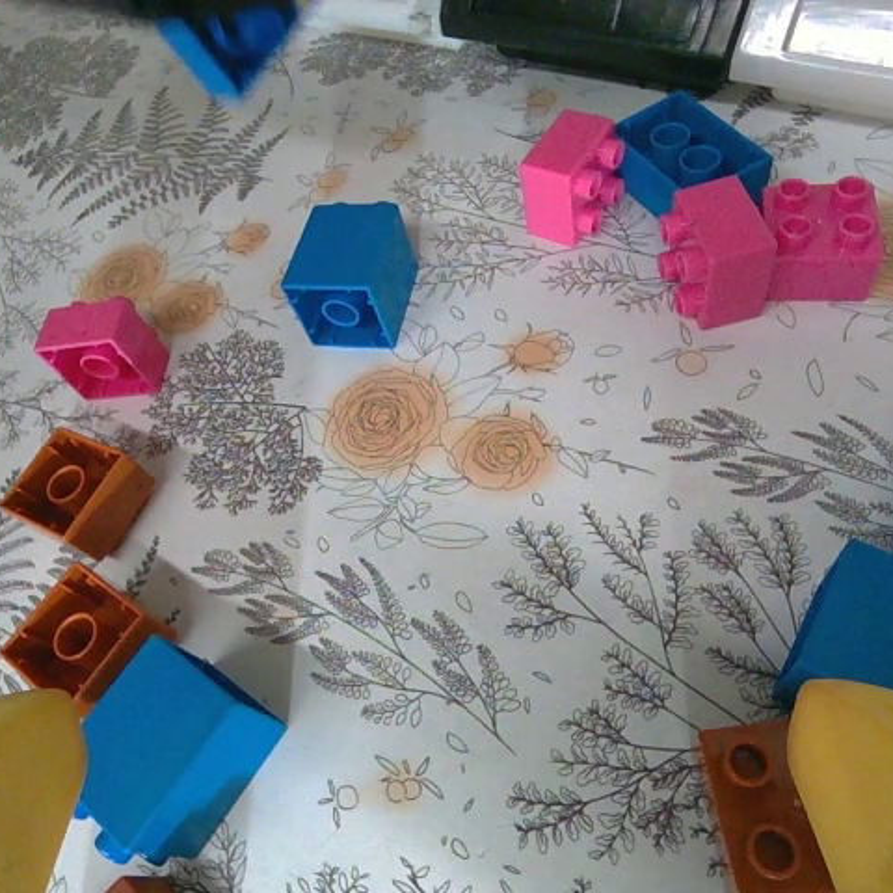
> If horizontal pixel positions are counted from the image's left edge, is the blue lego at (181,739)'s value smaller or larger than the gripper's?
Smaller
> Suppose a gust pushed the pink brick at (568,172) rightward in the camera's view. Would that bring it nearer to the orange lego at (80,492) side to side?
No
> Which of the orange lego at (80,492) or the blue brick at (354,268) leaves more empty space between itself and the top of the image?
The orange lego
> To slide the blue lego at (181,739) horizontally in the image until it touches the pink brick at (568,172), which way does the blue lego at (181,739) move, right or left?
Right
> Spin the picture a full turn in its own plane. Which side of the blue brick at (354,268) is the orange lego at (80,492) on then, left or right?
Left
